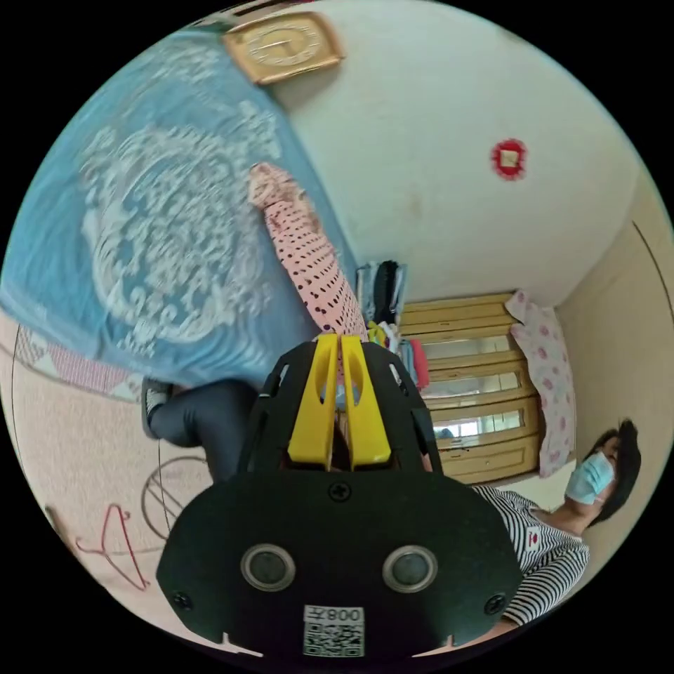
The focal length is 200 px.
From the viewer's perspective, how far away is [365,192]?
32.75 inches

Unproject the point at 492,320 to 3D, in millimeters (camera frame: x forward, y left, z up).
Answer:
(1540, -1469, 222)

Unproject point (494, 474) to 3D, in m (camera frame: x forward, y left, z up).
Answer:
(1.129, -1.332, -1.119)

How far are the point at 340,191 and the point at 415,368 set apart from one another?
3.793ft

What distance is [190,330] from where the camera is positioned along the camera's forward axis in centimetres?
21.1

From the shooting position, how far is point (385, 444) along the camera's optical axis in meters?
0.06

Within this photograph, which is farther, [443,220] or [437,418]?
[437,418]

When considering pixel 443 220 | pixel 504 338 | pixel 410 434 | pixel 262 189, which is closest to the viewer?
pixel 410 434

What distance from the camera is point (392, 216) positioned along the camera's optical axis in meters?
0.97

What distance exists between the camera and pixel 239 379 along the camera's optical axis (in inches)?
13.54

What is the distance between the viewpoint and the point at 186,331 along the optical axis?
20.6 cm

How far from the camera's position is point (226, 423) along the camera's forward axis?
29.2 cm

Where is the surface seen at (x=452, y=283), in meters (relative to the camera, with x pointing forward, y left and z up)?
(1.552, -1.020, 0.542)

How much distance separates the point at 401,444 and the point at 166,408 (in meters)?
0.45

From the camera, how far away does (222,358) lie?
273 mm

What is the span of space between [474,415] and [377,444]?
1.84 m

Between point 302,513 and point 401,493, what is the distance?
2.8cm

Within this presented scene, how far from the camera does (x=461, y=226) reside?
38.39 inches

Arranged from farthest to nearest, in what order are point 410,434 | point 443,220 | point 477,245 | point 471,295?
1. point 471,295
2. point 477,245
3. point 443,220
4. point 410,434

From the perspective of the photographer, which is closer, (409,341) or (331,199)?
(331,199)

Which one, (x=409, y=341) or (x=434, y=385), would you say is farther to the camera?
(x=434, y=385)

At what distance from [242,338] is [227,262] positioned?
0.13 m

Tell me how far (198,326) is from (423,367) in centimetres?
130.5
